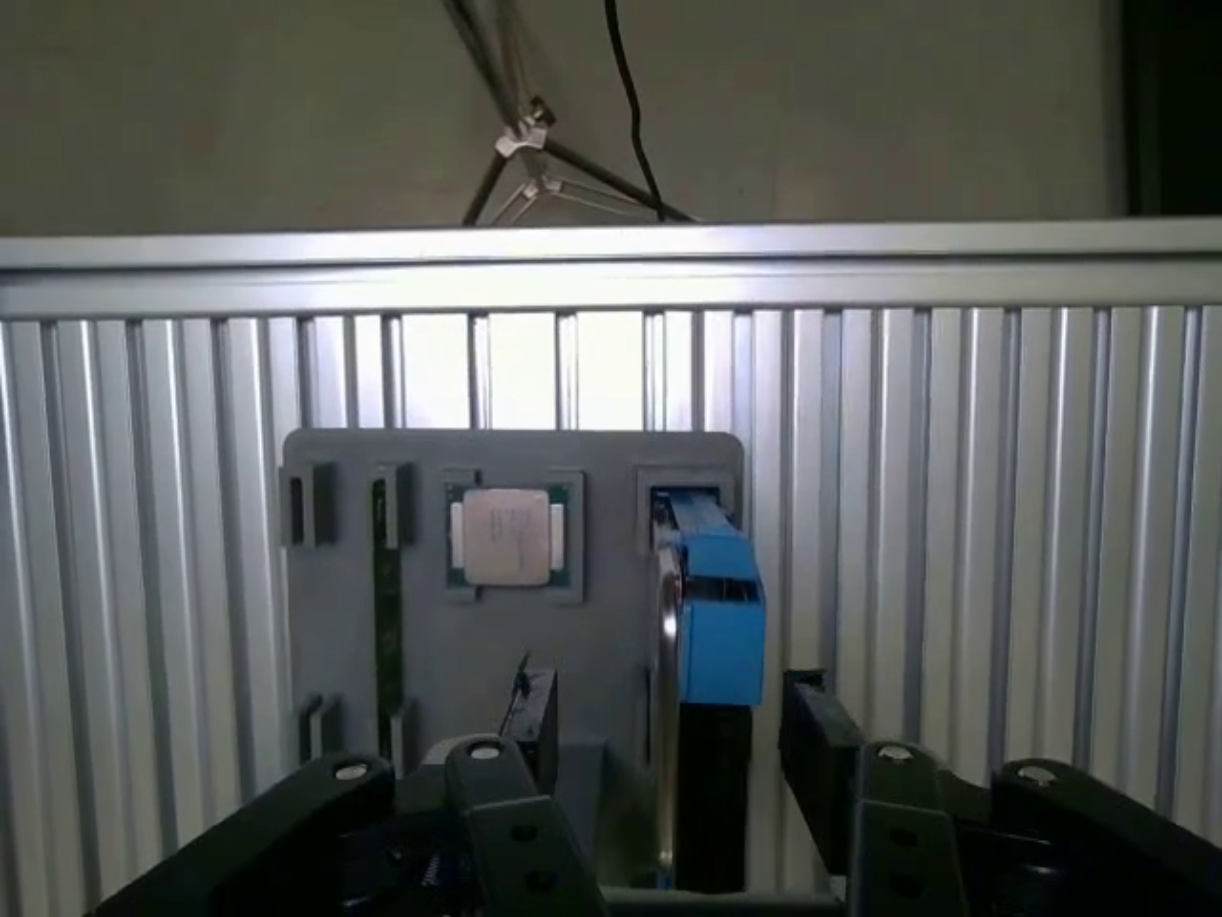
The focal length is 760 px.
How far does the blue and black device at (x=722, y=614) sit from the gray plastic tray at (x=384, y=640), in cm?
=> About 19.0 centimetres.
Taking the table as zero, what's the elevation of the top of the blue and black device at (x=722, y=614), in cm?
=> It reaches 15.7 centimetres.
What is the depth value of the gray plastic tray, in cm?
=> 32.6 centimetres from the camera.
